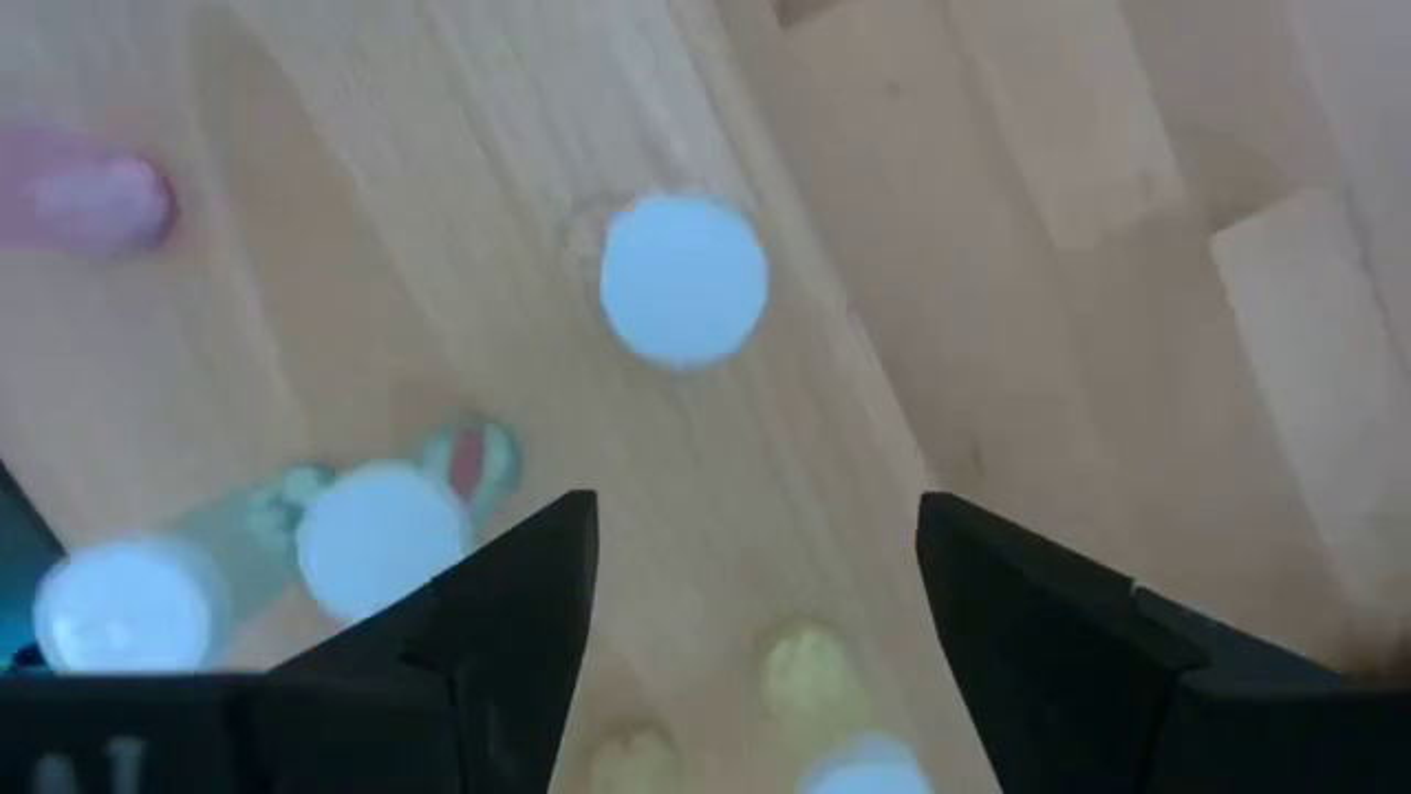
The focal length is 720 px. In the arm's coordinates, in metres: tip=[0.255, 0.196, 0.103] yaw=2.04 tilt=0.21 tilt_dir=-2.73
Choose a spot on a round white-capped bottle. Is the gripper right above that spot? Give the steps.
Round white-capped bottle: pixel (686, 281)
Spot straight below the gripper: (745, 424)
Error right in the image ≈ -0.014 m
Error up in the image ≈ 0.035 m
Image right, in the arm's axes = (cos(yaw), sin(yaw)) = (cos(2.04), sin(2.04)) = (-0.452, 0.892)
Image up, in the arm's axes = (-sin(yaw), cos(yaw)) = (-0.892, -0.452)
Move = error right * image right + error up * image up = -0.014 * (-0.452, 0.892) + 0.035 * (-0.892, -0.452) = (-0.025, -0.028) m
Goal = tip + move = (0.255, 0.196) + (-0.025, -0.028) = (0.230, 0.168) m
Distance to move = sqrt((-0.025)^2 + (-0.028)^2) = 0.038 m
Lined up (within 0.02 m)? 0.038 >= 0.02, so no
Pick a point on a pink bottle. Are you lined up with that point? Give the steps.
Pink bottle: pixel (87, 201)
Spot straight below the gripper: (745, 424)
Error right in the image ≈ -0.133 m
Error up in the image ≈ 0.050 m
Image right, in the arm's axes = (cos(yaw), sin(yaw)) = (cos(2.04), sin(2.04)) = (-0.452, 0.892)
Image up, in the arm's axes = (-sin(yaw), cos(yaw)) = (-0.892, -0.452)
Move = error right * image right + error up * image up = -0.133 * (-0.452, 0.892) + 0.050 * (-0.892, -0.452) = (0.016, -0.141) m
Goal = tip + move = (0.255, 0.196) + (0.016, -0.141) = (0.271, 0.055) m
Distance to move = sqrt(0.016^2 + (-0.141)^2) = 0.142 m
Lined up (within 0.02 m)? 0.142 >= 0.02, so no
